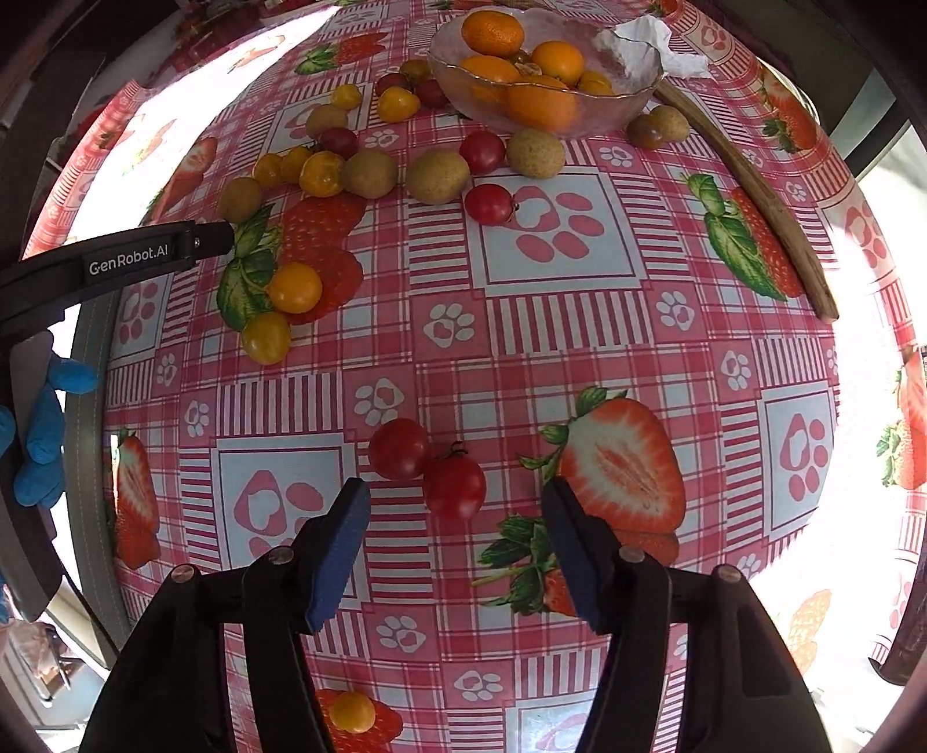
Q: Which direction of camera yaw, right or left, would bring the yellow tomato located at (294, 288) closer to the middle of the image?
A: left
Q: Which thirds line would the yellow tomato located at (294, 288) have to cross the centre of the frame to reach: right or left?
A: right
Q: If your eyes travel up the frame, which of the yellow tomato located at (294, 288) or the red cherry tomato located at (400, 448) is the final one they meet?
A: the yellow tomato
